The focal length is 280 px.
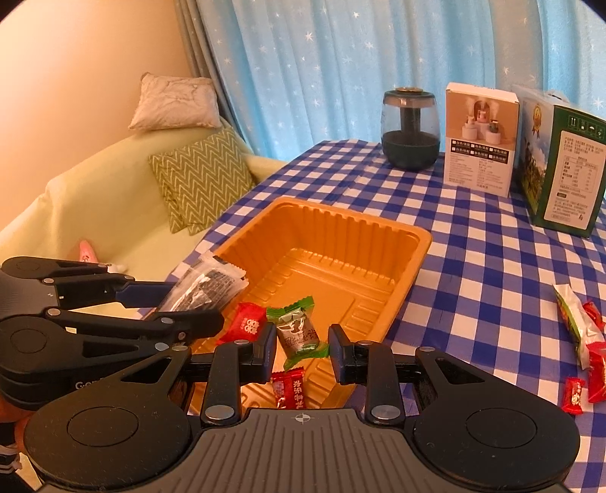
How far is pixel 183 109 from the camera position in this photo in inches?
42.45

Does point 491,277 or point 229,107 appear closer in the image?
point 491,277

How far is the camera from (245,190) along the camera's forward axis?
3.943 ft

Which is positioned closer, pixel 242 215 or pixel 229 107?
pixel 242 215

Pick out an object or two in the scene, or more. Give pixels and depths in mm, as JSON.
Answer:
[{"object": "green-wrapped candy", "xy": [297, 333], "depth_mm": 139}, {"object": "packet", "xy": [206, 284], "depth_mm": 186}, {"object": "tray", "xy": [420, 243], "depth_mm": 274}]

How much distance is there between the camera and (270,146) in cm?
130.0

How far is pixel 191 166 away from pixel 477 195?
1052 millimetres

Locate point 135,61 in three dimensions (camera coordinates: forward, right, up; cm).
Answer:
(101.6, -88.0, 106.1)

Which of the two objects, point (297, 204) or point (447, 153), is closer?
point (297, 204)

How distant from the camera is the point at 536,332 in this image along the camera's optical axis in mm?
224

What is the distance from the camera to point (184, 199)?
3.608 feet

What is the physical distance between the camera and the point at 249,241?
34.6 centimetres

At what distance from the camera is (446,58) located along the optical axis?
0.534 meters

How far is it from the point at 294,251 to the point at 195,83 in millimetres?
1265

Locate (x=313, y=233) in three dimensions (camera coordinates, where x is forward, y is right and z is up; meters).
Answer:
(0.371, 0.014, 0.038)

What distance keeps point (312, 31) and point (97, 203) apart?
108.1cm

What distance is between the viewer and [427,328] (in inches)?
10.61

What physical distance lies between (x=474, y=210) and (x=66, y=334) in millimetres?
506
